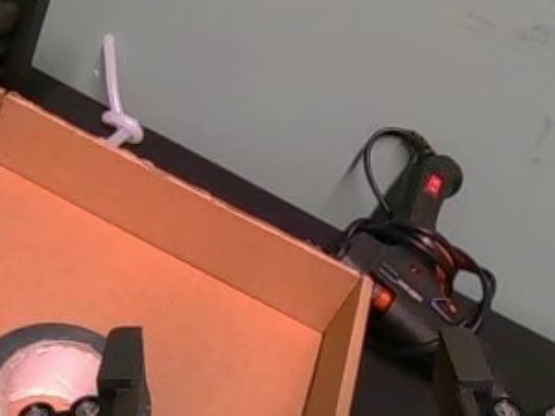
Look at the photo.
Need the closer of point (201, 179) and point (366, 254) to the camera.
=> Point (366, 254)
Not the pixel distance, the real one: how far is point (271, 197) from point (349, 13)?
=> About 0.119 m
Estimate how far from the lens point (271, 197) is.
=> About 0.440 m
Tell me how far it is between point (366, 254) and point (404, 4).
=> About 0.137 m
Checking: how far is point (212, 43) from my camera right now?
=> About 0.421 m
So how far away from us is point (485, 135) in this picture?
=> About 0.403 m
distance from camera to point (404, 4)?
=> About 0.382 m
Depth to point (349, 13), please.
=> About 0.392 m
